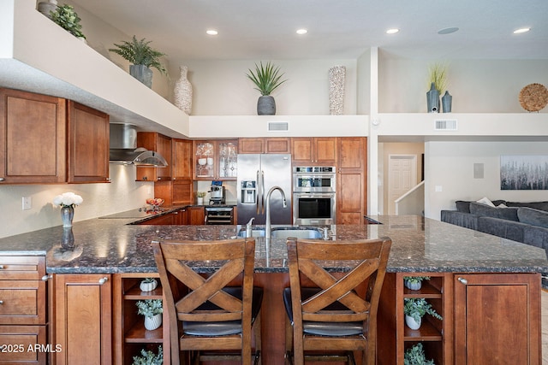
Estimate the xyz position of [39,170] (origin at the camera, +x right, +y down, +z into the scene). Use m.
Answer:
(-1.73, -0.09, 2.10)

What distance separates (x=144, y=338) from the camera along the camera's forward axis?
1489 mm

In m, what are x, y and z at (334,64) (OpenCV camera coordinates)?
(1.04, -2.03, 4.88)

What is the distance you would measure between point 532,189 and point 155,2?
698cm

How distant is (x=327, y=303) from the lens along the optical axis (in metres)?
1.21

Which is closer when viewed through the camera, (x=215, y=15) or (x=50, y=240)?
(x=50, y=240)

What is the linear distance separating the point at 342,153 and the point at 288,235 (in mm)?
2292

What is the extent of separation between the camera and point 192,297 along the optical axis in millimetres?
1218

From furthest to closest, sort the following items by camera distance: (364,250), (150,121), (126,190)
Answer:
(126,190), (150,121), (364,250)

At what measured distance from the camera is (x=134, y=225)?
2.81 m

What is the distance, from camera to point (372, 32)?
375 cm

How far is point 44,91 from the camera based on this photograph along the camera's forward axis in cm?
205

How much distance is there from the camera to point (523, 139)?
4945 mm

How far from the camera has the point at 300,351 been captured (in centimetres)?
127

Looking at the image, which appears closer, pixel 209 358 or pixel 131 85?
pixel 209 358

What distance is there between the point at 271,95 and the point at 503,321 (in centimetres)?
436

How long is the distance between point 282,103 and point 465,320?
419 centimetres

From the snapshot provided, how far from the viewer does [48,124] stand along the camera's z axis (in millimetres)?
2129

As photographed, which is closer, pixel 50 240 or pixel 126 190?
pixel 50 240

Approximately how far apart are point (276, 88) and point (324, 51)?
3.25ft

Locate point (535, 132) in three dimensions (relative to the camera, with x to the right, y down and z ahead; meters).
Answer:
(4.01, -0.76, 4.36)

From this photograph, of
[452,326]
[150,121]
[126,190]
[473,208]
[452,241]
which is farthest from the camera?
[473,208]

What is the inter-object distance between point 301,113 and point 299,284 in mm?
4106
